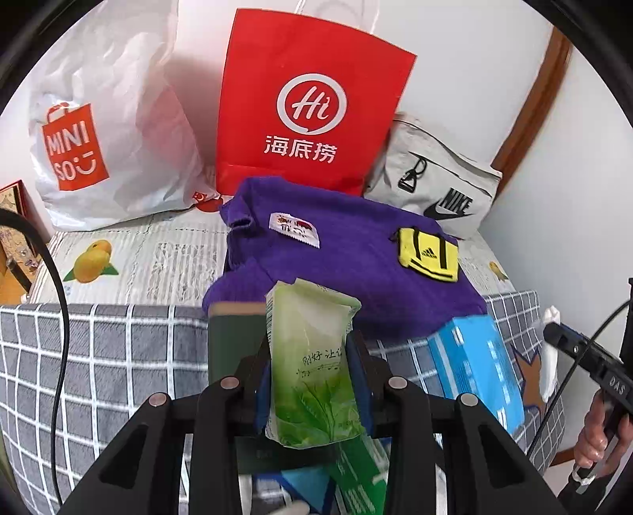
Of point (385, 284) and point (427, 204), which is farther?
point (427, 204)

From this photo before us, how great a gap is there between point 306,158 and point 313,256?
0.139m

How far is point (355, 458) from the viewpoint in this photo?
0.161 meters

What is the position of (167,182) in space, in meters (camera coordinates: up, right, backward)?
(0.112, -0.174, -0.239)

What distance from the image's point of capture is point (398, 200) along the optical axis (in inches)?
14.77

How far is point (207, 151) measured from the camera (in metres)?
0.341

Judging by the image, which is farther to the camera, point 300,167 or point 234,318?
point 300,167

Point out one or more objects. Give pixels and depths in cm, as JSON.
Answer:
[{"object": "grey Nike pouch", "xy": [439, 178], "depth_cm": 35.4}, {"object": "small white packet", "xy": [295, 230], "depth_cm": 29.2}, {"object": "red paper bag", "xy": [313, 103], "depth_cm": 24.3}, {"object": "grey checked cover", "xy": [119, 349], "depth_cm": 15.7}, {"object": "green tissue pack", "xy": [313, 365], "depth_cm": 10.0}, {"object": "purple sweater", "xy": [356, 254], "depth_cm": 32.2}]

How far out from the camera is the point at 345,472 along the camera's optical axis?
0.151 m

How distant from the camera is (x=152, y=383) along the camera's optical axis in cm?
15.6

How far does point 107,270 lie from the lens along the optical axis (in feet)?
0.677

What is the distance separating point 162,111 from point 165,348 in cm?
23.3

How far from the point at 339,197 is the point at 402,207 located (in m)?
0.122

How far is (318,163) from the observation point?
1.035 ft

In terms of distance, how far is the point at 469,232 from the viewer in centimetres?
46.6

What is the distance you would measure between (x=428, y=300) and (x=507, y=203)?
1.840 feet

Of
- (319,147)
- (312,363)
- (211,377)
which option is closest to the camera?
(312,363)

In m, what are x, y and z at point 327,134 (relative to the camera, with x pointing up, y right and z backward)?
(0.183, 0.020, -0.280)
